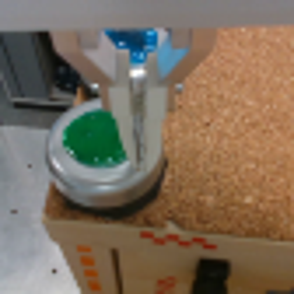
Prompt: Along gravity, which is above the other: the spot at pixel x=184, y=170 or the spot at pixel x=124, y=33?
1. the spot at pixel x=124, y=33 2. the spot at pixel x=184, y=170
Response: 1.

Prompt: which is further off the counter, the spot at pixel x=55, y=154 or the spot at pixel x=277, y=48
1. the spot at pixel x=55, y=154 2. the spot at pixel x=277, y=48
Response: 1.

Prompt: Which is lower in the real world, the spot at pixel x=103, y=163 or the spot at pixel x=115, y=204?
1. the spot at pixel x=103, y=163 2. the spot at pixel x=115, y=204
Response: 2.

